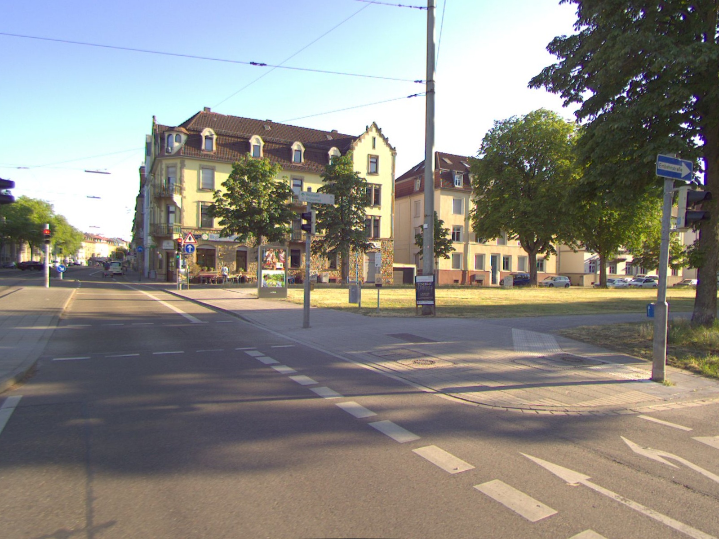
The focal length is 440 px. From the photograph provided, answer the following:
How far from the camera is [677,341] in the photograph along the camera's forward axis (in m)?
9.30

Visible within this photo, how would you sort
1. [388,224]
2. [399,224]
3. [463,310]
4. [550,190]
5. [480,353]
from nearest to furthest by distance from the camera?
[480,353], [463,310], [550,190], [388,224], [399,224]

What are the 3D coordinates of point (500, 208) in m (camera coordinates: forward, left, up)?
(38.76, -12.27, 5.13)

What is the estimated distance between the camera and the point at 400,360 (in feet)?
25.7

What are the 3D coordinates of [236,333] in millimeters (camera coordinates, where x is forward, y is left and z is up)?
(10390, 2902, -1461)

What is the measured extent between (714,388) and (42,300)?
62.6 feet

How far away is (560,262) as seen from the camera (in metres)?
68.3

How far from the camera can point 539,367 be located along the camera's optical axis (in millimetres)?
7482

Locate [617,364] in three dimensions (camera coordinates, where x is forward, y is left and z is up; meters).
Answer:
(7.90, -4.59, -1.62)

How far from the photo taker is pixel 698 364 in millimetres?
8386

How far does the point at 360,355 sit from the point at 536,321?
7.38 m

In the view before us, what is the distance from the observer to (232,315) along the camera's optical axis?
45.2 feet

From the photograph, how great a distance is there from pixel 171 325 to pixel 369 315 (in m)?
5.64

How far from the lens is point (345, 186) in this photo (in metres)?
32.6

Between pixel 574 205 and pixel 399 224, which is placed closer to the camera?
pixel 574 205

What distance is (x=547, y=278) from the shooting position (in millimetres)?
57068

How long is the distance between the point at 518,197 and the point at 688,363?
3325 centimetres

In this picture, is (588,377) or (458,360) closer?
(588,377)

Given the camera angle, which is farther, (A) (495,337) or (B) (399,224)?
(B) (399,224)

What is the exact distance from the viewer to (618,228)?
40.9 meters

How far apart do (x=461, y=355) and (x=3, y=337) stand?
8760 millimetres

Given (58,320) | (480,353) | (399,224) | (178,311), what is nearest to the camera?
(480,353)

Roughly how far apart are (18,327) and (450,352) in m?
9.43
